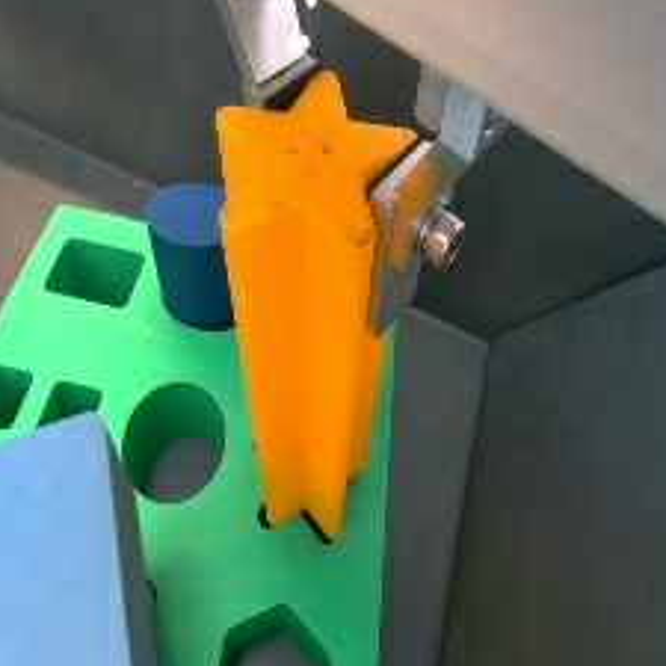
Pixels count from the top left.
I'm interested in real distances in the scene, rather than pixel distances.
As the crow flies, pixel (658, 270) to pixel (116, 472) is 30.4 cm.
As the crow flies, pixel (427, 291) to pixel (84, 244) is 24.1 cm.
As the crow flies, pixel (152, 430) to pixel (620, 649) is 24.5 cm.
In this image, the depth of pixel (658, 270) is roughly 28.3 cm.
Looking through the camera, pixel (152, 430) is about 26.5 cm away.
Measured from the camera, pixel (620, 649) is 20.0 cm away.
